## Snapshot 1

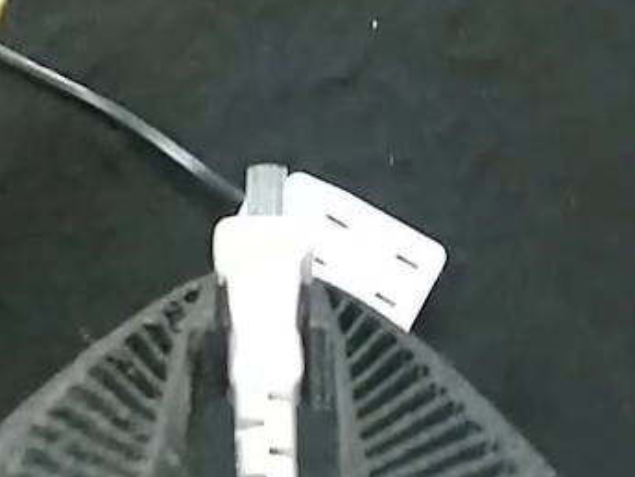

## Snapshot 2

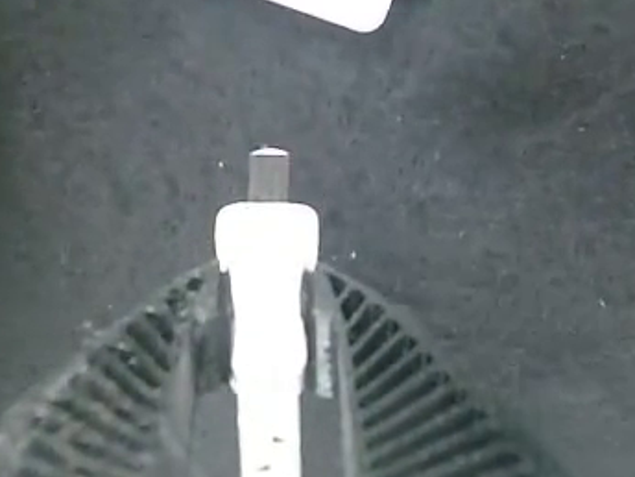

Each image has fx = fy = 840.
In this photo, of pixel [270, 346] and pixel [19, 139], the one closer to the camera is pixel [270, 346].
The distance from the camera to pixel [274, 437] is 5.1 in.
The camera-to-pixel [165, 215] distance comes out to 7.6 in.
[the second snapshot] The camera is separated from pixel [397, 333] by 4.5 in.
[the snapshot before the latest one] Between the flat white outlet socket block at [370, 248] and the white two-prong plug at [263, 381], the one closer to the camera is the white two-prong plug.
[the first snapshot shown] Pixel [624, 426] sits 9.4 in from the camera.
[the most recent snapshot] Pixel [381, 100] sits 6.9 in from the camera.
